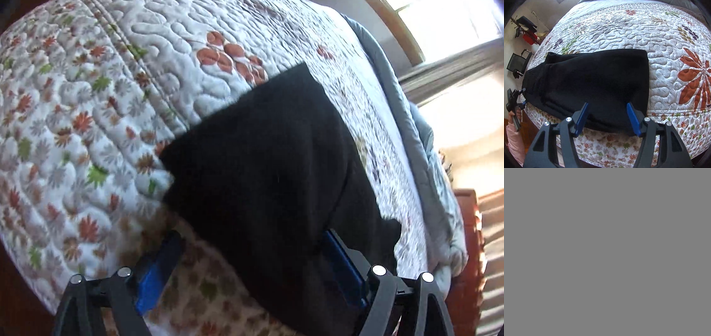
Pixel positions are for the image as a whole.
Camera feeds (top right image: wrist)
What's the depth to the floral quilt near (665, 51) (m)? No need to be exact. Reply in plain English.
The z-distance from the camera to the floral quilt near (665, 51) is 0.13 m.
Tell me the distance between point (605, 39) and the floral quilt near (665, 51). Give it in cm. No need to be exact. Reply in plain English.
Between point (605, 39) and the floral quilt near (665, 51), the distance is 16 cm.
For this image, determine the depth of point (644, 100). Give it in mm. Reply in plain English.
The camera is separated from point (644, 100) by 123 mm.
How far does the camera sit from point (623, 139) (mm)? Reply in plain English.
In camera coordinates, point (623, 139) has a depth of 120 mm.
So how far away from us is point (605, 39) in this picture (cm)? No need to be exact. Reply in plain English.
From the lens, point (605, 39) is about 20 cm away.
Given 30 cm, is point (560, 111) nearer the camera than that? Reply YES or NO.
YES
